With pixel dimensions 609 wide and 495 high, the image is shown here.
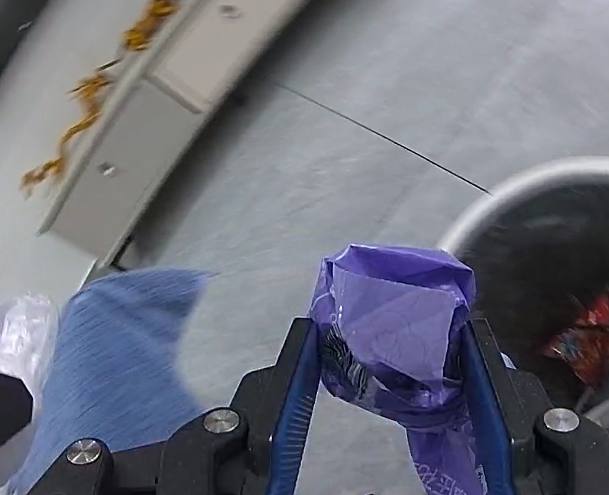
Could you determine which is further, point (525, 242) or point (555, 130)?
point (555, 130)

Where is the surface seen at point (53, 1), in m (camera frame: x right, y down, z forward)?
(-0.941, -0.827, 1.331)

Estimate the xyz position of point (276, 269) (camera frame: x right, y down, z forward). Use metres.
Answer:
(-0.062, 0.049, 1.047)

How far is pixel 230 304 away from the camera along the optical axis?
112.5 cm

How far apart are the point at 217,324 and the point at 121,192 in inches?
26.35

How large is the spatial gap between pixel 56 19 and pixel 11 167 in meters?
0.572

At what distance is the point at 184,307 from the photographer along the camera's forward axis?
46.3 cm

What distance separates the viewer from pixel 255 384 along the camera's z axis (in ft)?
0.351

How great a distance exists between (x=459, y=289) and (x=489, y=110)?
0.780 metres

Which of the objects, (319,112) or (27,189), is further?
(27,189)

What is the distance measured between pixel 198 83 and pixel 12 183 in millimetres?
862

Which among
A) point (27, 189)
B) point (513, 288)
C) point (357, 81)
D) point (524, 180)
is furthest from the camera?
point (27, 189)

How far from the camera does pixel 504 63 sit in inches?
31.90

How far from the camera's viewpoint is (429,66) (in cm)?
97.8

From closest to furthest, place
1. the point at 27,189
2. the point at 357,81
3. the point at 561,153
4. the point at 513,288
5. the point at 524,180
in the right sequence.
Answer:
the point at 524,180 < the point at 513,288 < the point at 561,153 < the point at 357,81 < the point at 27,189

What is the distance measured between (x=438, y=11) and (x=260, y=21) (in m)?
0.627

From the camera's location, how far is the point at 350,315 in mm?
110

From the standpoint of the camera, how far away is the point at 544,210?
0.361 meters

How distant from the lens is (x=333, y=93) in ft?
4.026

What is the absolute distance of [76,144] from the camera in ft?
4.985

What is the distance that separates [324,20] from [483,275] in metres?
1.394

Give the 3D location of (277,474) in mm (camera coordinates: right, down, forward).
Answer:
(-7, 43, 83)

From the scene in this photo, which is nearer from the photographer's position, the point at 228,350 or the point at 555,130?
the point at 555,130
